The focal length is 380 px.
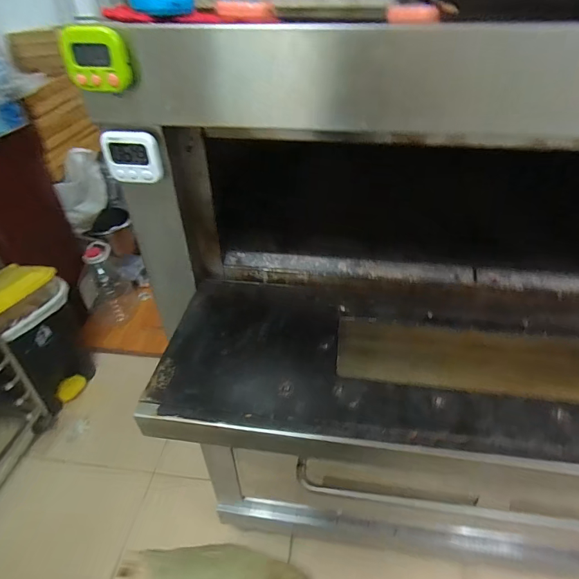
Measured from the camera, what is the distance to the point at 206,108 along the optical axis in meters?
0.93

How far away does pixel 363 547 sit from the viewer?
1.17 meters

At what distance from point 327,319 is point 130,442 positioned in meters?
1.68

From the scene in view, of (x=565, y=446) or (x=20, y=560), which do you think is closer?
(x=565, y=446)

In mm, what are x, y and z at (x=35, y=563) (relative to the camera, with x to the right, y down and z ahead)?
(-1067, 1154, 1595)

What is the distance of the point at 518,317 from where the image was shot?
1.893 feet

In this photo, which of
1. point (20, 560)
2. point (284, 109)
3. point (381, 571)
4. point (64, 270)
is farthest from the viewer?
point (64, 270)

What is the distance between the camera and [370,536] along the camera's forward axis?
1.16 metres

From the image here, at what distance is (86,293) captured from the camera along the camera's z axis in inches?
81.34

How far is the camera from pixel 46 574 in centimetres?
162.8

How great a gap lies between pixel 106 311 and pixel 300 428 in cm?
196.0

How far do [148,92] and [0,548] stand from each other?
179.1 cm

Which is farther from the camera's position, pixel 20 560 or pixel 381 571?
pixel 20 560

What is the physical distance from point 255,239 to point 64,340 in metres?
1.43

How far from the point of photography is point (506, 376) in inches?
19.70

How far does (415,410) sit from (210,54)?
2.861 feet

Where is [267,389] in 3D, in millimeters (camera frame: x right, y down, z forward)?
(-27, 127, 482)

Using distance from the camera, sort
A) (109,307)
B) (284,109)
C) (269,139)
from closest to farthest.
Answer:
(269,139), (284,109), (109,307)

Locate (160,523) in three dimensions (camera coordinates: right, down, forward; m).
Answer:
(-0.480, 0.871, 1.413)

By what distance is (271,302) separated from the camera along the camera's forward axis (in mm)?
589

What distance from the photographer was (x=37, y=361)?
155.4cm

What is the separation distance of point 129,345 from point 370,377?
6.450ft
